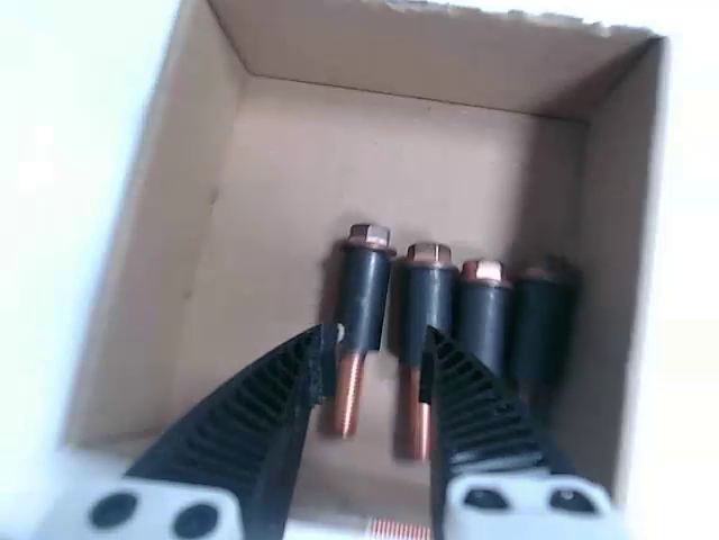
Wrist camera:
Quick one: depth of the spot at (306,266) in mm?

The camera is 192 millimeters from the spot at (306,266).

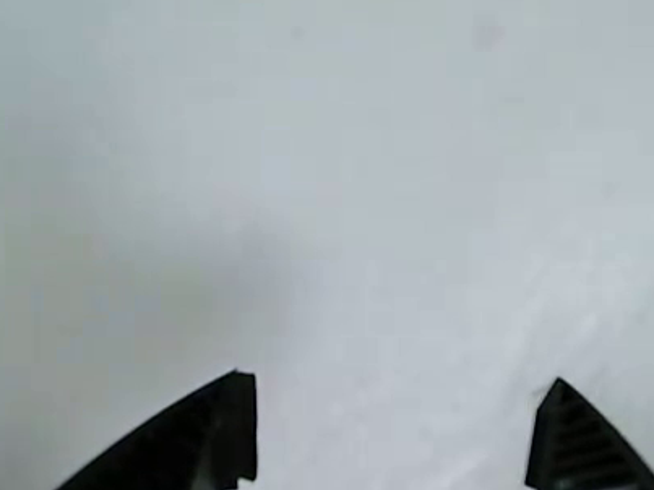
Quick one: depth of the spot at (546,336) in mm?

The camera is 248 millimeters from the spot at (546,336).

